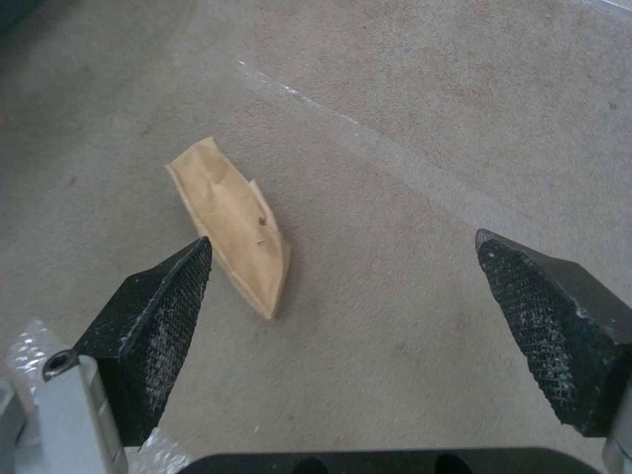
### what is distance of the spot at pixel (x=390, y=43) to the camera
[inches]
21

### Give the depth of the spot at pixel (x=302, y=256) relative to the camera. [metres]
0.41

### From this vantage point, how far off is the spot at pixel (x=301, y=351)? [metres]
0.37

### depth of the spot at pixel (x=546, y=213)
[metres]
0.43

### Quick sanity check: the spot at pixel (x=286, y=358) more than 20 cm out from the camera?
Yes.

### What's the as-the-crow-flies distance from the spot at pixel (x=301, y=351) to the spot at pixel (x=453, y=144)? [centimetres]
31

